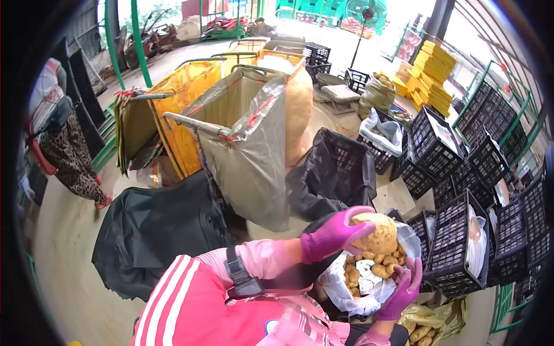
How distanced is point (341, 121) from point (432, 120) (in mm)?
899

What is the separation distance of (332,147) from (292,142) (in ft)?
1.237

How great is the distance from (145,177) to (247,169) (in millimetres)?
774

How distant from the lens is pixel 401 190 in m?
1.144

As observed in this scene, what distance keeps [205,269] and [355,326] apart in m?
0.501

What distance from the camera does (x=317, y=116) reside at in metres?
1.523

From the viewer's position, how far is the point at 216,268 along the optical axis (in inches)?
11.36

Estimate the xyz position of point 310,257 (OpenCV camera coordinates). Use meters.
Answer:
(0.046, 0.129, 0.302)

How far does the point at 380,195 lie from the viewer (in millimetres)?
1152

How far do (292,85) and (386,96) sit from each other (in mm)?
1200

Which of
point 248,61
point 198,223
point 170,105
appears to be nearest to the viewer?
point 170,105

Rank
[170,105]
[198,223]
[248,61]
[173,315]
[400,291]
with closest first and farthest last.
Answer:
[173,315] < [400,291] < [170,105] < [198,223] < [248,61]

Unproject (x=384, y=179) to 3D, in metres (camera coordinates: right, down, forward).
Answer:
(0.781, -0.055, 1.235)

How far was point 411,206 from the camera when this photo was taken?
108.8cm

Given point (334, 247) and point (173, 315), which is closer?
point (173, 315)

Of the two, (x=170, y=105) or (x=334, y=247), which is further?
(x=170, y=105)

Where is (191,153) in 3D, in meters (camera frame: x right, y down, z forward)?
(-0.385, -0.135, 0.648)

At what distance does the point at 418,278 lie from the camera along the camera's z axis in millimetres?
274

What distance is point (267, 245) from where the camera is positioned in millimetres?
317

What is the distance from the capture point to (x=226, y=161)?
1.380 feet

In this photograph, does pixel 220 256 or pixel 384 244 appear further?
pixel 220 256

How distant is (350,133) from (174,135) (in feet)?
4.593

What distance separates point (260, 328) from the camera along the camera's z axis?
0.181 meters
